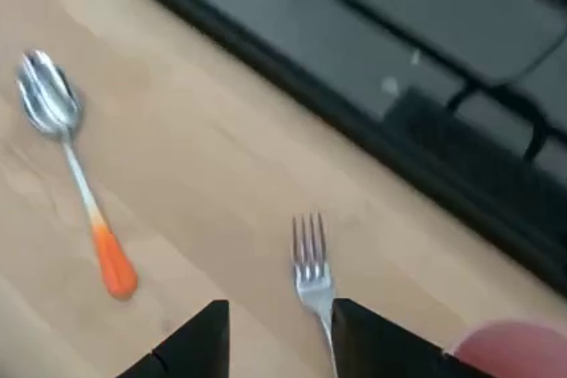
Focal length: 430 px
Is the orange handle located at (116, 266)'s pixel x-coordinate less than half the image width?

yes

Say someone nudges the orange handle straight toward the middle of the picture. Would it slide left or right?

right

